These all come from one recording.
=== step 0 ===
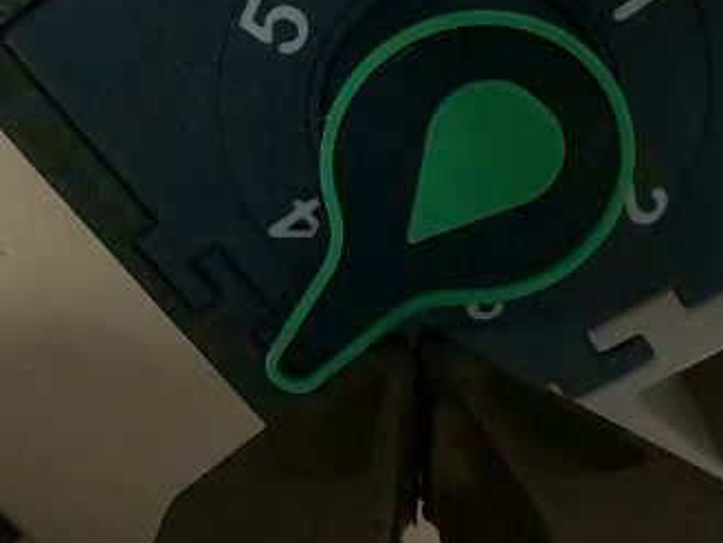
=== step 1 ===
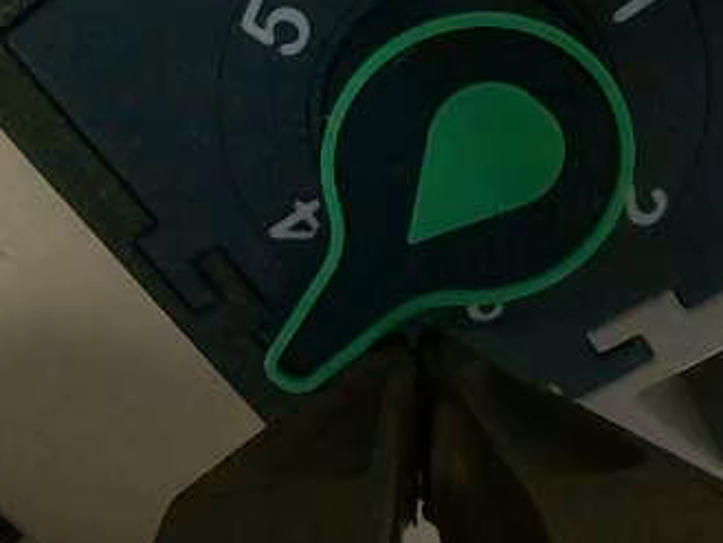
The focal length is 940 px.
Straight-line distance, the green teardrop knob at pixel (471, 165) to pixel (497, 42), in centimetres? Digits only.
1.6

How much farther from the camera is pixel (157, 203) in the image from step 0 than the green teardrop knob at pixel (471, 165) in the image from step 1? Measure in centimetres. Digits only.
2.6

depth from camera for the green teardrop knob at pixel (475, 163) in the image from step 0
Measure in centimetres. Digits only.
12.1

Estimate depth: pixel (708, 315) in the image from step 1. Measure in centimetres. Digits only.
15.6

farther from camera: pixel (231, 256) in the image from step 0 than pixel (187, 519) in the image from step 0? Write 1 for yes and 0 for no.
1

